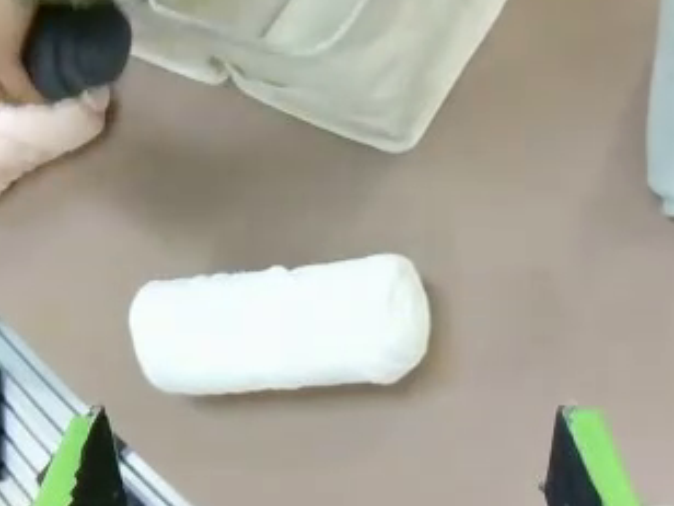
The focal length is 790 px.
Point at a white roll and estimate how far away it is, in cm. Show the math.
Location: (276, 323)
Edge pixels: (274, 266), (288, 390)
Span in pixels = √((288 - 274)² + (390 - 266)²) = 125 px
Actual span ≈ 8.6 cm
Distance = focal length × actual span / span in pixels = 790 × 8.6 / 125 = 54.4 cm
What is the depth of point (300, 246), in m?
0.638
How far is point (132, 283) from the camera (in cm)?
70.9
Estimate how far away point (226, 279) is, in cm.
55.9
